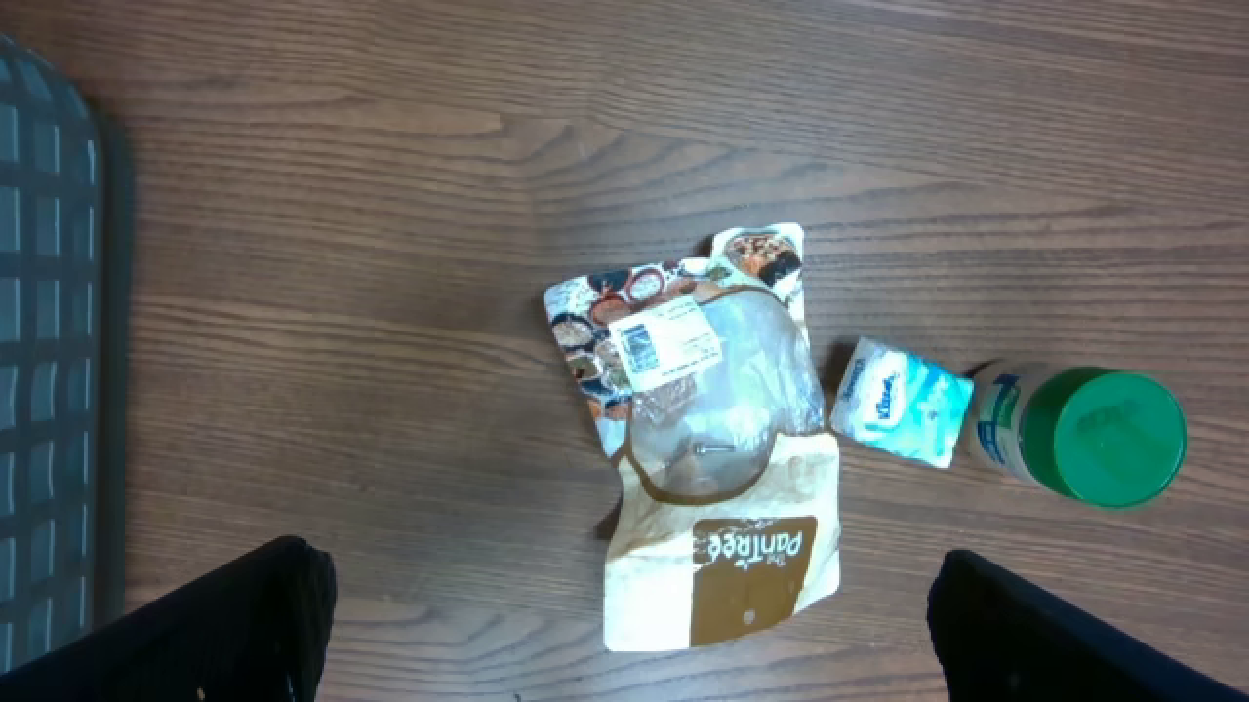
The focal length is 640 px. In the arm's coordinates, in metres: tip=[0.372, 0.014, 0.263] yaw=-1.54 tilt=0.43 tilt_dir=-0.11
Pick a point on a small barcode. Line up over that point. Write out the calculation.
Small barcode: at (644, 361)
Going straight down, the gripper lands at: (595, 402)
Error right in the image ≈ 0.024 m
Error up in the image ≈ 0.022 m
Image right, in the arm's axes = (cos(yaw), sin(yaw)) = (cos(-1.54), sin(-1.54)) = (0.031, -1.000)
Image up, in the arm's axes = (-sin(yaw), cos(yaw)) = (1.000, 0.031)
Move = error right × image right + error up × image up = 0.024 × (0.031, -1.000) + 0.022 × (1.000, 0.031) = (0.023, -0.023) m
Goal = tip + move = (0.372, 0.014) + (0.023, -0.023) = (0.395, -0.009) m
Distance to move = √(0.023² + (-0.023)²) = 0.033 m
Lined up to begin with (within 0.02 m)? 0.033 ≥ 0.02, so no
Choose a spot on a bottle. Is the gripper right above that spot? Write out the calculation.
Bottle: at (1078, 428)
Going straight down, the gripper lands at: (595, 402)
Error right in the image ≈ 0.224 m
Error up in the image ≈ -0.006 m
Image right, in the arm's axes = (cos(yaw), sin(yaw)) = (cos(-1.54), sin(-1.54)) = (0.031, -1.000)
Image up, in the arm's axes = (-sin(yaw), cos(yaw)) = (1.000, 0.031)
Move = error right × image right + error up × image up = 0.224 × (0.031, -1.000) + (-0.006) × (1.000, 0.031) = (0.001, -0.224) m
Goal = tip + move = (0.372, 0.014) + (0.001, -0.224) = (0.373, -0.210) m
Distance to move = √(0.001² + (-0.224)²) = 0.224 m
Lined up (within 0.02 m)? 0.224 ≥ 0.02, so no
